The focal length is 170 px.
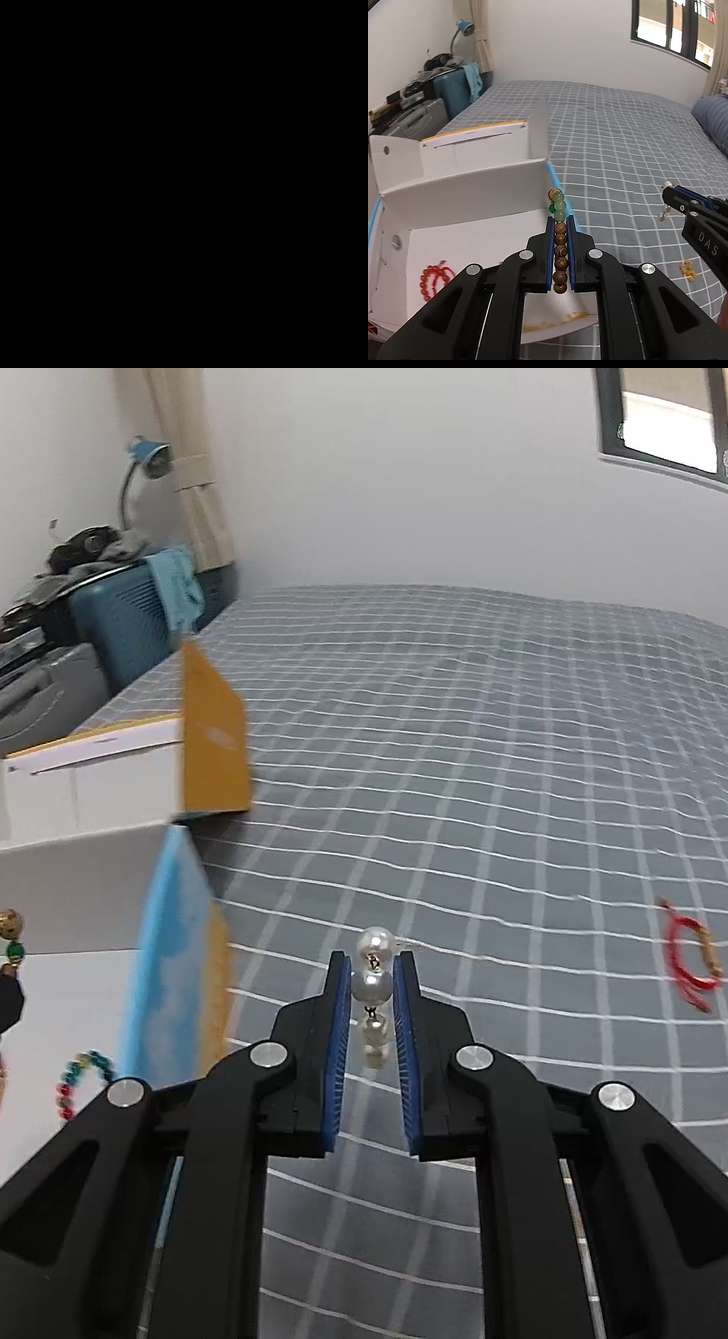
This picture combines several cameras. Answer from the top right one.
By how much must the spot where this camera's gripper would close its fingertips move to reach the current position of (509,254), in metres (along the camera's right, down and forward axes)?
(-0.076, 0.092, 0.143)

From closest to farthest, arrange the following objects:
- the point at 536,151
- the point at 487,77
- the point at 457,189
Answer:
the point at 457,189, the point at 536,151, the point at 487,77

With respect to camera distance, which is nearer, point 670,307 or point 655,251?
point 670,307

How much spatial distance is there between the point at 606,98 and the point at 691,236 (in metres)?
1.005

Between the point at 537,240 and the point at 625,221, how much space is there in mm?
281

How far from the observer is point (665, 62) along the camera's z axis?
2.512 feet

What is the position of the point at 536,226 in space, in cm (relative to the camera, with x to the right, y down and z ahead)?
(-2.2, 8.8, 31.4)

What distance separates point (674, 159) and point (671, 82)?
0.847m

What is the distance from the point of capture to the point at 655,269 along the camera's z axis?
2.35 inches

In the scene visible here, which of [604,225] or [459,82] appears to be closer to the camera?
[604,225]

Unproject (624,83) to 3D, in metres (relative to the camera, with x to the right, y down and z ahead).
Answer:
(0.522, -0.688, 0.969)

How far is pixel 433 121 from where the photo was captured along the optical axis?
2.242 feet

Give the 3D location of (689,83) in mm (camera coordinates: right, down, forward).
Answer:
(1062, -747, 789)

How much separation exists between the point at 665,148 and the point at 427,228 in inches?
32.29

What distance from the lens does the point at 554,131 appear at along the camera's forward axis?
2.041ft

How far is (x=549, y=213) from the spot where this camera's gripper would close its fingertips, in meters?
0.207

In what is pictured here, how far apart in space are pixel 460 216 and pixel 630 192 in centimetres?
38.6

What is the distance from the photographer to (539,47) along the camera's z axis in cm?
90.5

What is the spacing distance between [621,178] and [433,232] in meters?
0.470

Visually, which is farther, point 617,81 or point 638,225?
point 617,81

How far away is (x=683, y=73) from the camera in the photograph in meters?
0.761

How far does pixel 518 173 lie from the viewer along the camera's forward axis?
27.0cm

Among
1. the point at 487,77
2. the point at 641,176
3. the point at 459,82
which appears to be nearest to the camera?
the point at 641,176

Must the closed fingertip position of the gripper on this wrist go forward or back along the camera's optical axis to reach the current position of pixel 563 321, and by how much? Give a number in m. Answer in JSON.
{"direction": "forward", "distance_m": 0.057}

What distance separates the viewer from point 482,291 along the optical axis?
0.062 m

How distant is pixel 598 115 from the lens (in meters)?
0.757

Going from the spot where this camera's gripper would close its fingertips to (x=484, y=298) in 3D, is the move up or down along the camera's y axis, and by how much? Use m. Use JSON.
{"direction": "down", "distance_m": 0.019}
